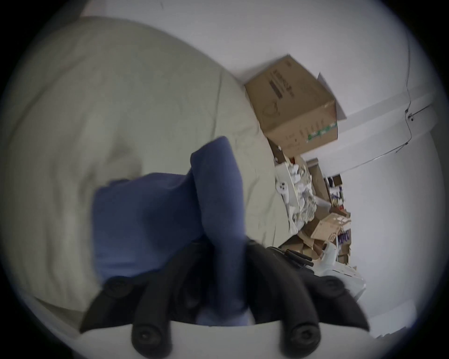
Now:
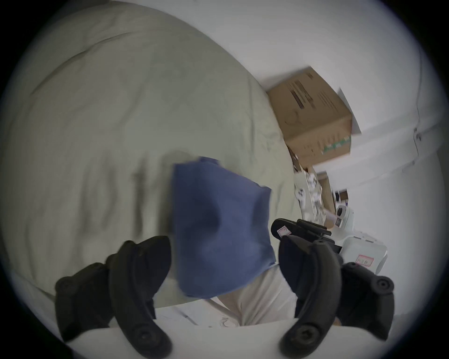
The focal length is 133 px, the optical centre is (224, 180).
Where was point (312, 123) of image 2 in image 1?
[291, 112]
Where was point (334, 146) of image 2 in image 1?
[319, 133]
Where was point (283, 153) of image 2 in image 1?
[259, 148]
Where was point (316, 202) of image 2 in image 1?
[304, 192]
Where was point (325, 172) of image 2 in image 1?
[315, 159]
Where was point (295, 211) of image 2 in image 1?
[274, 208]
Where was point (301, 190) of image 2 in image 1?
[283, 183]
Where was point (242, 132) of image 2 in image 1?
[198, 135]
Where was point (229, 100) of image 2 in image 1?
[184, 103]
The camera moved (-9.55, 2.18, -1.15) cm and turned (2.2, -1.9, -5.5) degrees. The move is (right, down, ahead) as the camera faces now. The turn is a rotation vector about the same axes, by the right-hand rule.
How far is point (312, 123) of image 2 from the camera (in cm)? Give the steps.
Same point in image 1: (291, 112)
Lens distortion: too large to triangulate
Depth ≈ 66.5 cm
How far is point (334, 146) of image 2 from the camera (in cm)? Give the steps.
Same point in image 1: (319, 133)
Lens distortion: too large to triangulate
Depth ≈ 75.8 cm
